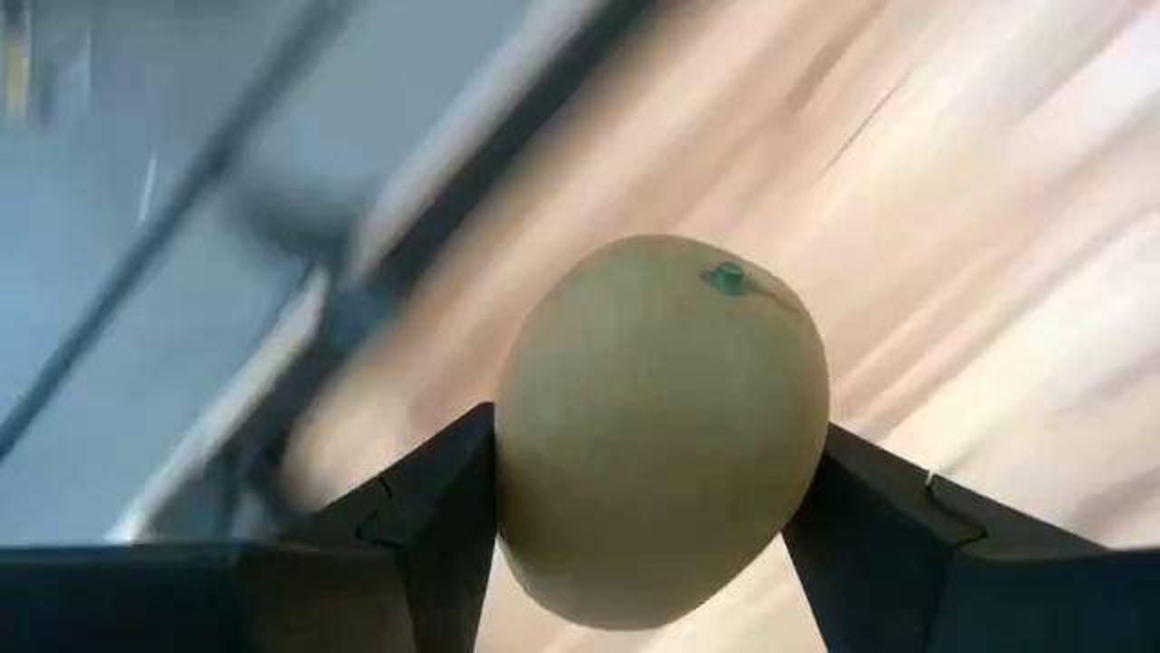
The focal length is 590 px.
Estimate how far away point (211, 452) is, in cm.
27.3
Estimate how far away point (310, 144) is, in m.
0.277
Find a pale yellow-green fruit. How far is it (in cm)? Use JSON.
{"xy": [662, 401], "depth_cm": 7.5}
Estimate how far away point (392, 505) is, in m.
0.067
